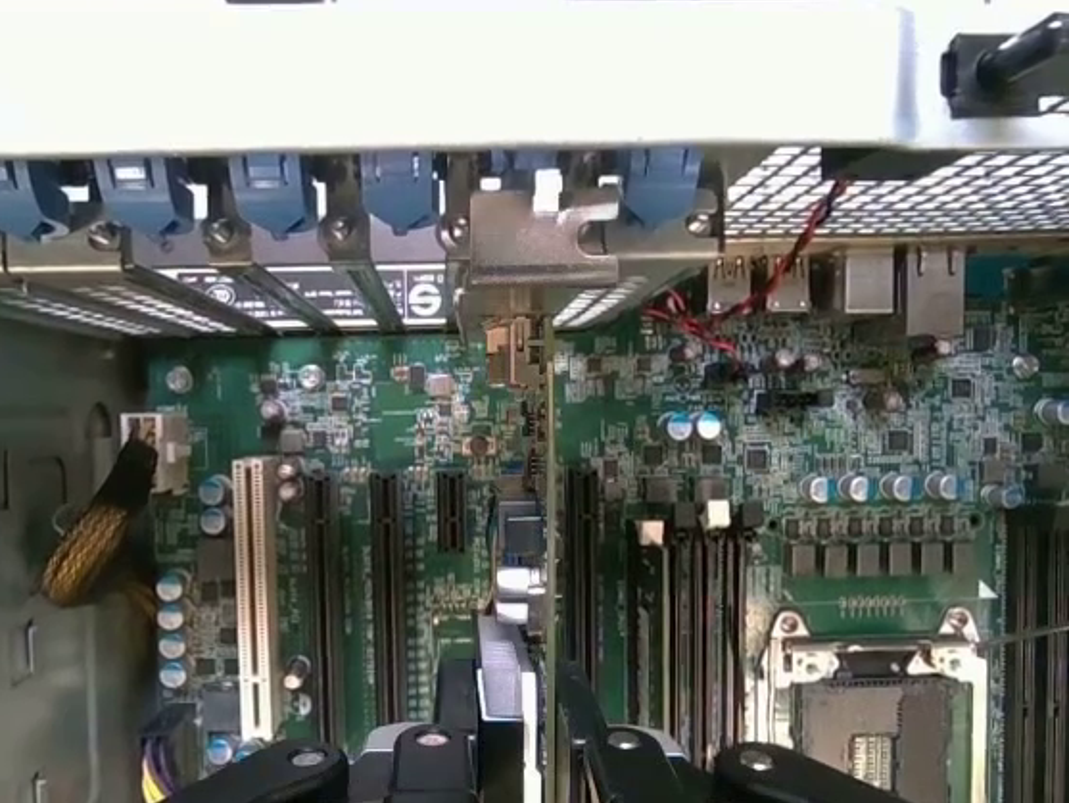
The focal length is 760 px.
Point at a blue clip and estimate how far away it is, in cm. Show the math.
Position in the image: (271, 189)
Opposite edges: (237, 202), (312, 188)
Size in pixels = sqrt((312 - 237)^2 + (202 - 188)^2) = 76 px
True size: about 1.2 cm
Distance = focal length * true size / size in pixels = 760 * 1.2 / 76 = 12.0 cm
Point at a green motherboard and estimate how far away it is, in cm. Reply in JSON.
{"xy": [379, 396], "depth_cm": 23.9}
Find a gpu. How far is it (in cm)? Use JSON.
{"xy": [519, 567], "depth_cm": 14.5}
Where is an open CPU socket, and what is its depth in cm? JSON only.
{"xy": [876, 721], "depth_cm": 24.2}
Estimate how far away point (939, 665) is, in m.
0.239
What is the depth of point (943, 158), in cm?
9.8
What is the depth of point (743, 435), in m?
0.240
